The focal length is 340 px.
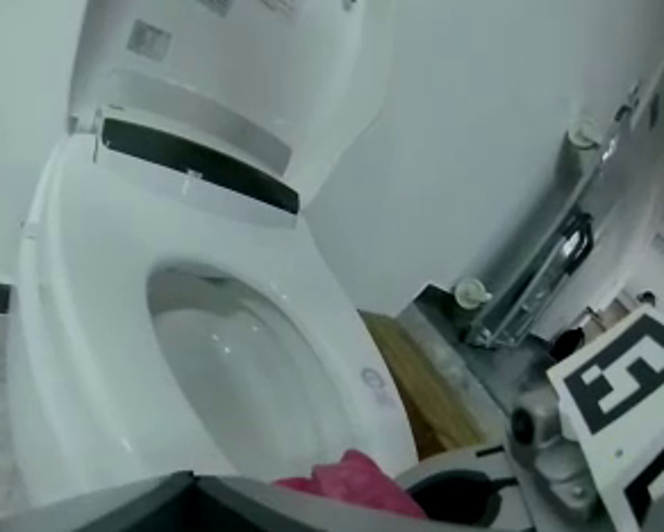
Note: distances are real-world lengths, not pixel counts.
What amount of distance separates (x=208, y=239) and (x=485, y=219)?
4.134 feet

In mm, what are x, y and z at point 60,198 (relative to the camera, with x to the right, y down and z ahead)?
(-227, -68, 233)

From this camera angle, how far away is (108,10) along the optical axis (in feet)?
0.97

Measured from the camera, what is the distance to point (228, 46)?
42.4 cm

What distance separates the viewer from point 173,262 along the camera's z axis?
333 mm

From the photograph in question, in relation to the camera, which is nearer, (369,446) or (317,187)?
(369,446)

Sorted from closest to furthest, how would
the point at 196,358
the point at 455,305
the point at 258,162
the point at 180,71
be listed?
1. the point at 180,71
2. the point at 196,358
3. the point at 258,162
4. the point at 455,305

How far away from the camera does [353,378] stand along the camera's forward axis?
369 millimetres

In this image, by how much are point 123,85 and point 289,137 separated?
267 millimetres

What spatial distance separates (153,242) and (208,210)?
10.2cm

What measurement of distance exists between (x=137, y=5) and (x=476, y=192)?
117.1 cm

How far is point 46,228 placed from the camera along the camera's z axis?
0.21 metres

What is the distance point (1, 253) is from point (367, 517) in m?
0.73

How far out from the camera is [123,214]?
29.3 centimetres

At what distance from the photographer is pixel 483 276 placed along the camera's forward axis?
1.71 meters

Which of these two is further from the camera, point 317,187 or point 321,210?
point 321,210

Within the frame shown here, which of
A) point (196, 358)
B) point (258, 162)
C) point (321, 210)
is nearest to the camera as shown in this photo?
point (196, 358)

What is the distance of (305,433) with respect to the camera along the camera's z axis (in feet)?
1.28

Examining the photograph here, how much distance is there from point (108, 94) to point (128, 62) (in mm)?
47

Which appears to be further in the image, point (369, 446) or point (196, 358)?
point (196, 358)

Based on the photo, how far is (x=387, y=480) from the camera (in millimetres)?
157

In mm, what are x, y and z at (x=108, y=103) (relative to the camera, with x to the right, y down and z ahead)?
(-255, -215, 345)

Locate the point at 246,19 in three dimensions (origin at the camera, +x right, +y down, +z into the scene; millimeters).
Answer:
(-88, -345, 427)
